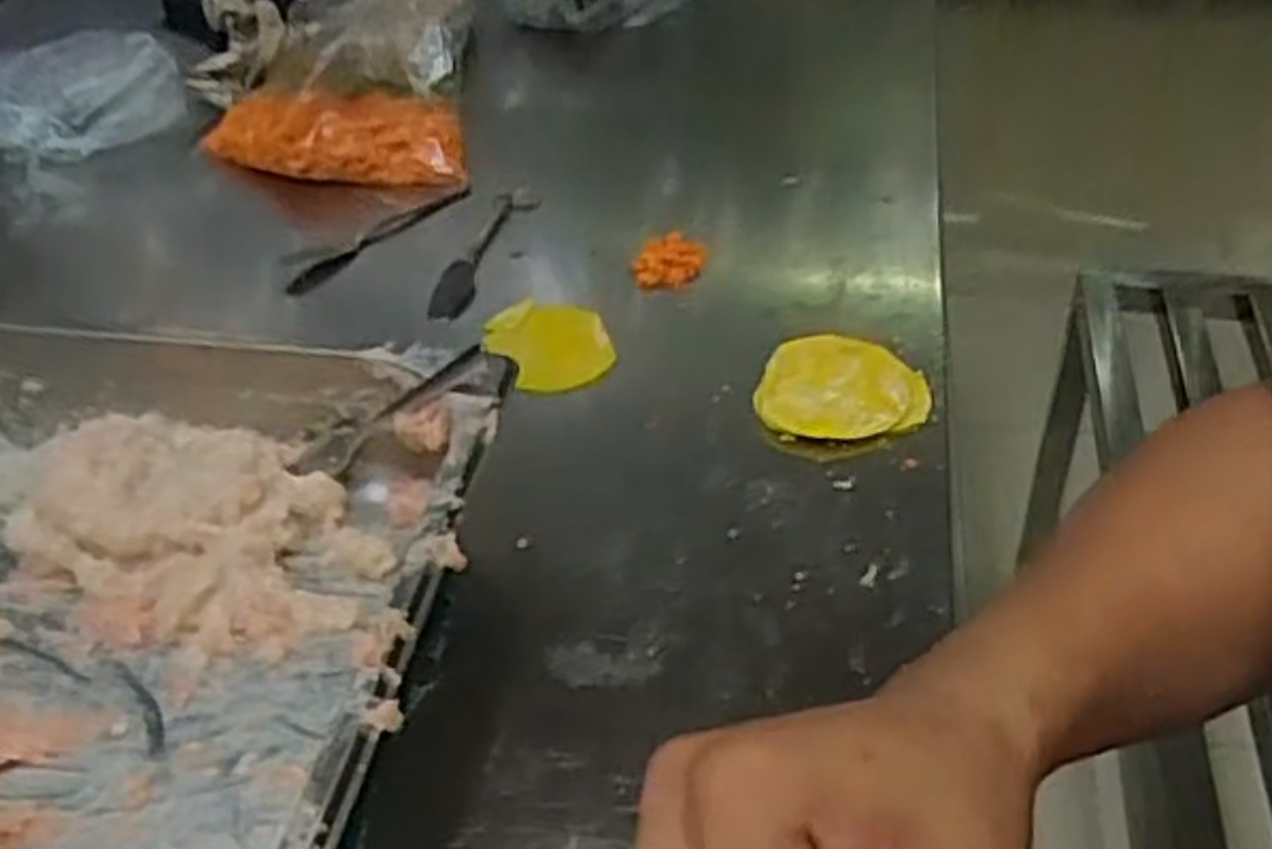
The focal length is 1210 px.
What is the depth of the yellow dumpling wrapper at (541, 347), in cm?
64.3
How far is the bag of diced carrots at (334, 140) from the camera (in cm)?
78.1
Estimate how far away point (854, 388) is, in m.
0.60
